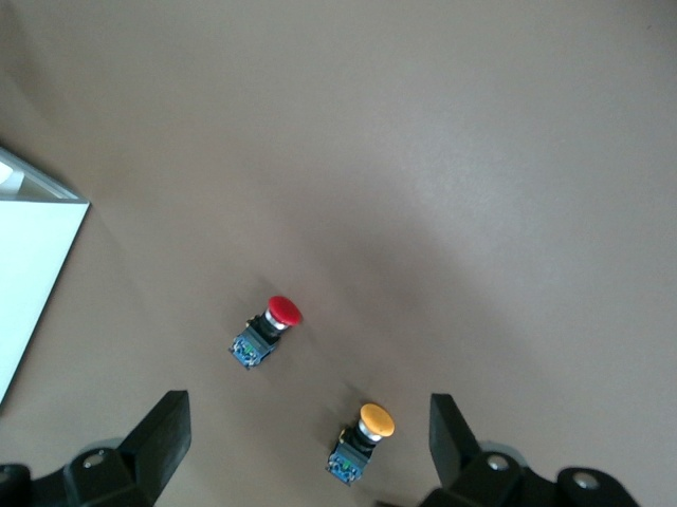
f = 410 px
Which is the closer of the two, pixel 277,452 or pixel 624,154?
pixel 624,154

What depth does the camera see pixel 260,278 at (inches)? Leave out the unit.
17.5

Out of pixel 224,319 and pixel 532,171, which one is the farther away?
pixel 224,319

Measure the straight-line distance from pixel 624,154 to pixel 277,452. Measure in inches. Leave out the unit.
18.1

